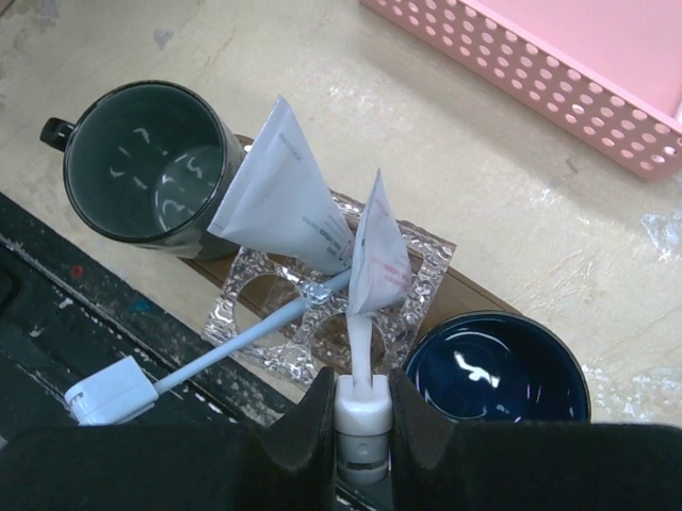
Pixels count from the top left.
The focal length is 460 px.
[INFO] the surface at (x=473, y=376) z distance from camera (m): 0.292
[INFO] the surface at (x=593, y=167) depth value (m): 0.325
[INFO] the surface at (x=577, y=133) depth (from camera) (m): 0.323
